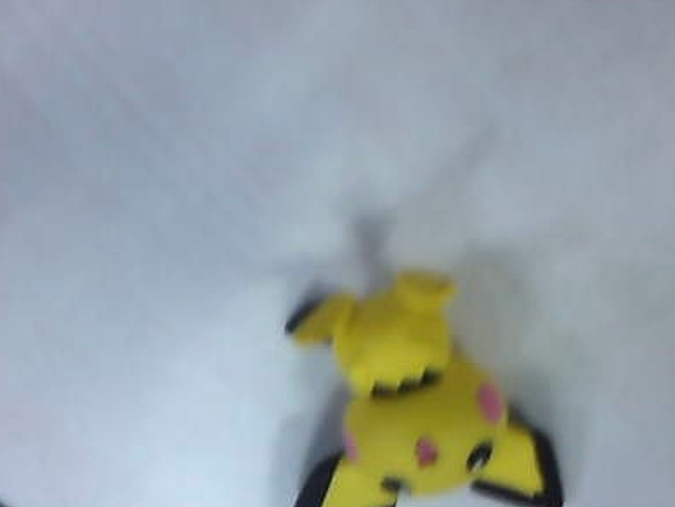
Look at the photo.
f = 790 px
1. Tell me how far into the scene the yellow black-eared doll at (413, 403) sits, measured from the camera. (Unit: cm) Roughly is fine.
15 centimeters, roughly.
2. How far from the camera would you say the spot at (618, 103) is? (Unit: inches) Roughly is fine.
The spot at (618, 103) sits about 6 inches away.
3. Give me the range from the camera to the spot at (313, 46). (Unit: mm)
152 millimeters.
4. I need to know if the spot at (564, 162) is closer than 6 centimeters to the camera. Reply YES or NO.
NO
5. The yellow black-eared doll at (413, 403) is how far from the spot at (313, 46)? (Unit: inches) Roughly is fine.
3 inches
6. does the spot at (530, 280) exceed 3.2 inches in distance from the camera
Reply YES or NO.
YES
